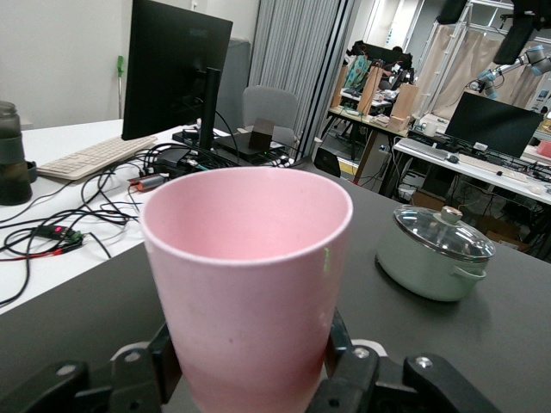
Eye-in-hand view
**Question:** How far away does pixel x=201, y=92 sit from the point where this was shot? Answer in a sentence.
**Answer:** I'd estimate 105.5 cm.

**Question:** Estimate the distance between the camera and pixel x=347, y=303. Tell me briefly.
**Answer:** Somewhere near 70.0 cm.

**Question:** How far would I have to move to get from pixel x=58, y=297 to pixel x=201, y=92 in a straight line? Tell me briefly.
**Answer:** Around 73.5 cm.

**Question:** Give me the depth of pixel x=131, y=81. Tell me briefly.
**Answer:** Roughly 75.1 cm.

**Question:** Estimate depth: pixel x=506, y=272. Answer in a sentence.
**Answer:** That's 99.1 cm.

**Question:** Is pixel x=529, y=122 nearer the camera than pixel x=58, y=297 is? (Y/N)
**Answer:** N.

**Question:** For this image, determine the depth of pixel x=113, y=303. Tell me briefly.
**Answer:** Roughly 56.2 cm.

